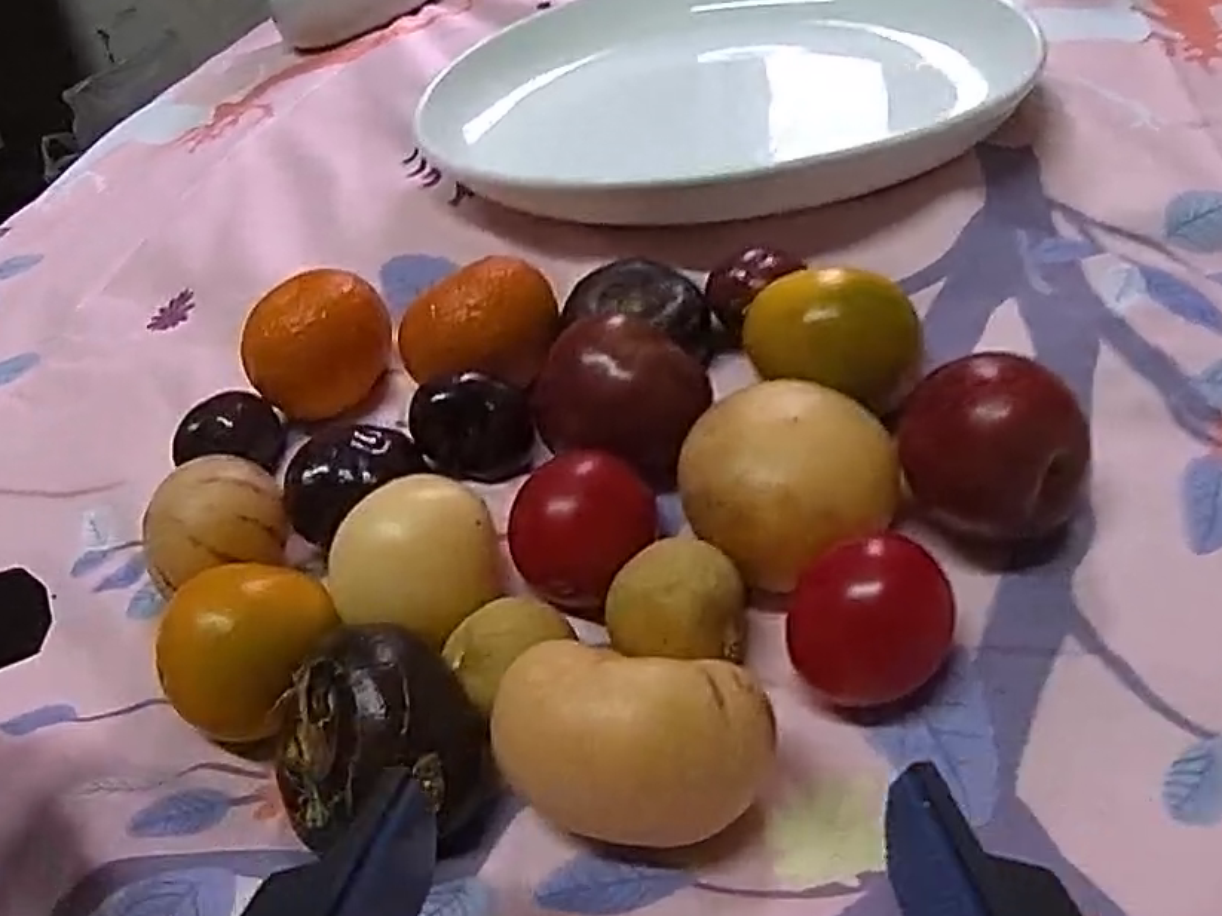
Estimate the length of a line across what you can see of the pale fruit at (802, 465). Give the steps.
Physical size ≈ 4.3 cm
Edge pixels: (696, 533), (876, 419)
Apparent size = sqrt((876 - 696)^2 + (533 - 419)^2) = 213 px
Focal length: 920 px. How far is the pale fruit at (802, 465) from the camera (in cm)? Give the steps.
Distance from the camera = focal length * physical size / apparent size = 920 * 4.3 / 213 = 18.6 cm
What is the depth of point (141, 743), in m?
0.19
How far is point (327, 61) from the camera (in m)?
0.56
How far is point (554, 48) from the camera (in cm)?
39.7
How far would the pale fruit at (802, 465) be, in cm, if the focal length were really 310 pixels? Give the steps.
Distance from the camera = focal length * physical size / apparent size = 310 * 4.3 / 213 = 6.3 cm
